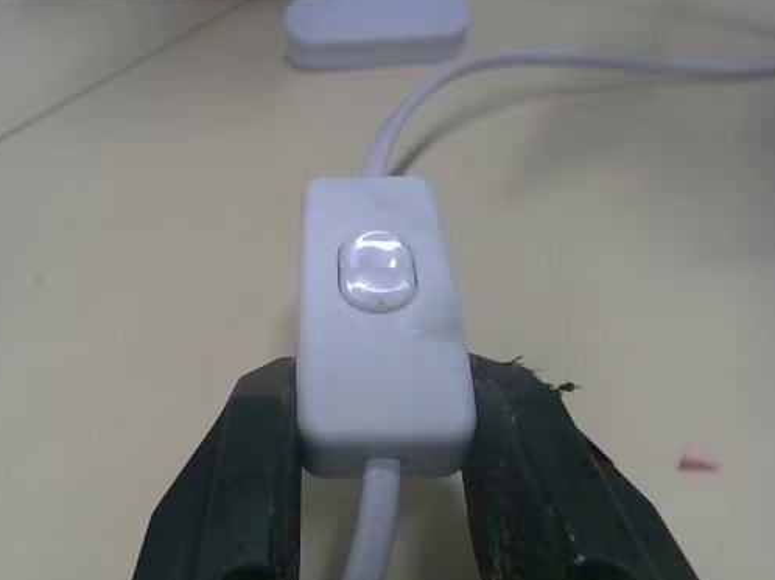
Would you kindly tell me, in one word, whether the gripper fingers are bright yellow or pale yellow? Black
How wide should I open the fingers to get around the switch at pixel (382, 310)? 2cm.
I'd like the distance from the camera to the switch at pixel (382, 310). 9cm.
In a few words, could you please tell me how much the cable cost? Can't tell from the photo.
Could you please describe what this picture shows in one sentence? Two dark gripper fingers are holding a small white box with a clear button and a white cable running through it, above a pale cream surface.
